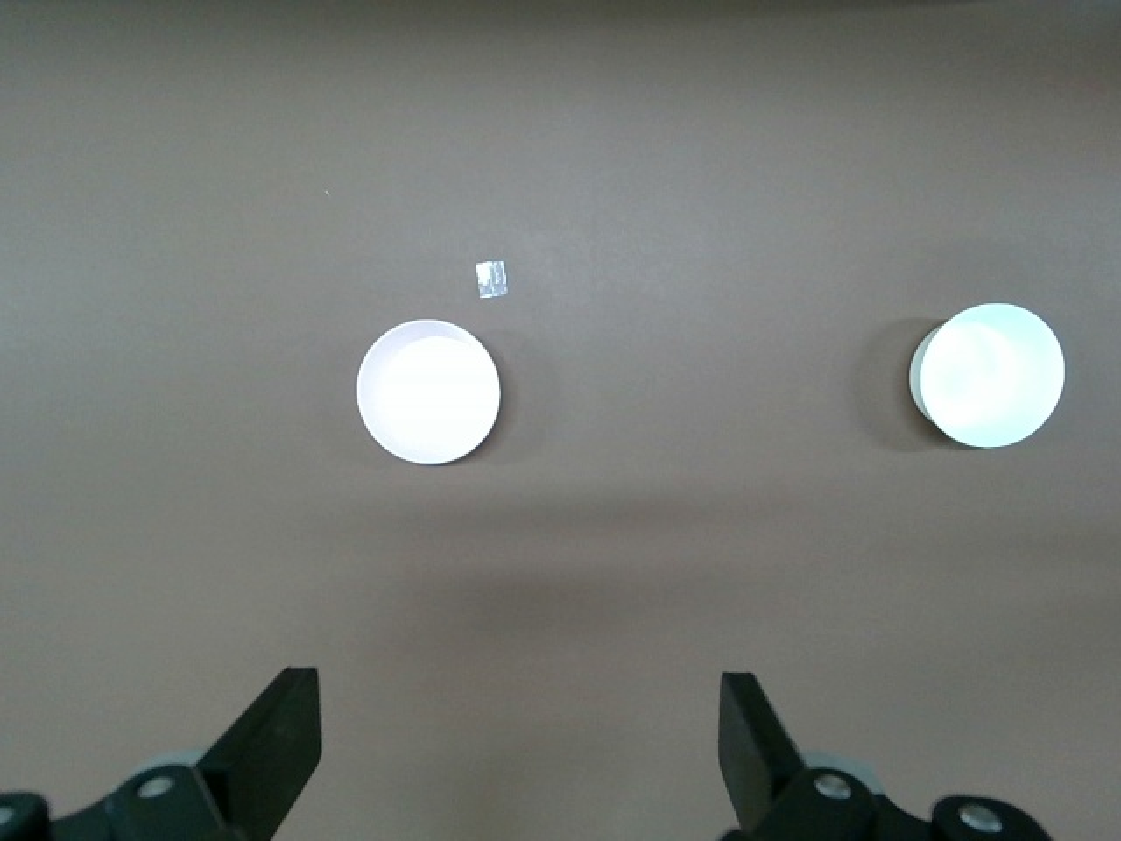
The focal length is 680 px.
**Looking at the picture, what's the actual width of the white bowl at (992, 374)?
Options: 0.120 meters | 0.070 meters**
0.120 meters

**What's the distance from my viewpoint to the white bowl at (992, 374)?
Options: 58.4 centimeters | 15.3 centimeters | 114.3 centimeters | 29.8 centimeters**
58.4 centimeters

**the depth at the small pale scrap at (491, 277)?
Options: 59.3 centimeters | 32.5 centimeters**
59.3 centimeters

